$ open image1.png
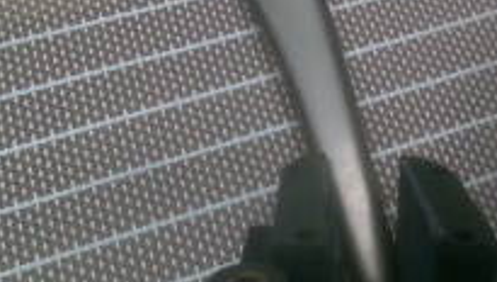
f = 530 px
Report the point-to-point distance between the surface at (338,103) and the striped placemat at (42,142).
6.4 centimeters.
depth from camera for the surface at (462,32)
12.3 centimeters.
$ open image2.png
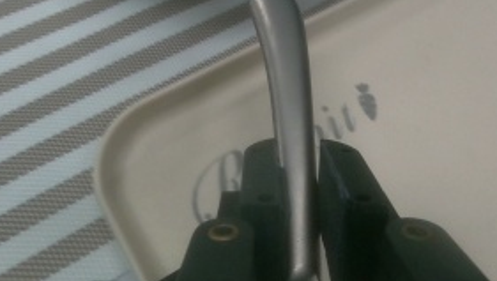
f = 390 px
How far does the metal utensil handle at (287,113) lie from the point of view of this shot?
10.0 centimeters.
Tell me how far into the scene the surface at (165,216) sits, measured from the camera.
15.9 centimeters.
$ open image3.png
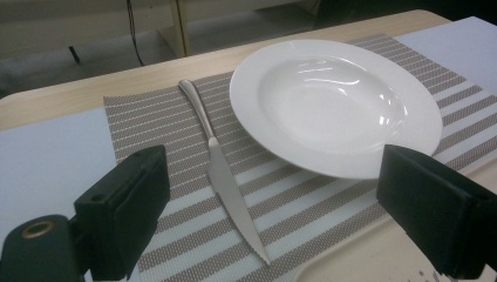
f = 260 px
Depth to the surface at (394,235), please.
19.7 centimeters.
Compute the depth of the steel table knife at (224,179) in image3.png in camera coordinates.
22.6 centimeters.
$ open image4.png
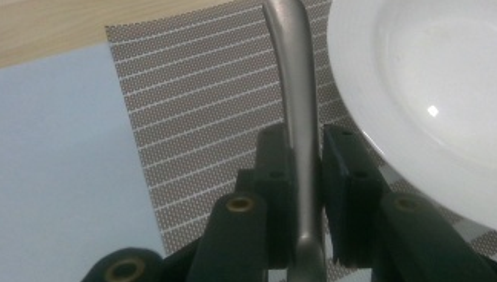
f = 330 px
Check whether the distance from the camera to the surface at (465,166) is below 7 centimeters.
Nope.
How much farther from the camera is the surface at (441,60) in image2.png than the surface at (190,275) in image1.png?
8.8 centimeters.
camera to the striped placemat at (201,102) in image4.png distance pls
21.0 centimeters.
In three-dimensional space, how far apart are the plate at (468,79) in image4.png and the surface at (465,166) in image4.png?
7.2 centimeters.
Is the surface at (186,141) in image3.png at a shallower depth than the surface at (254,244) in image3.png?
Nope.
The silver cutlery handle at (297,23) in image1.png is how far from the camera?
10.7 centimeters.
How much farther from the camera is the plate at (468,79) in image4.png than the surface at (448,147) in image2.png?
2.9 centimeters.
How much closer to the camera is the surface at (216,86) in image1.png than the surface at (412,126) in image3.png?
12.3 centimeters.
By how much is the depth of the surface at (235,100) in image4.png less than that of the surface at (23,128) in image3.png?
4.7 centimeters.
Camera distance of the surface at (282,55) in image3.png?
31.0 centimeters.
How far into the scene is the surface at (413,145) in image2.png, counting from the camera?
17.6 centimeters.
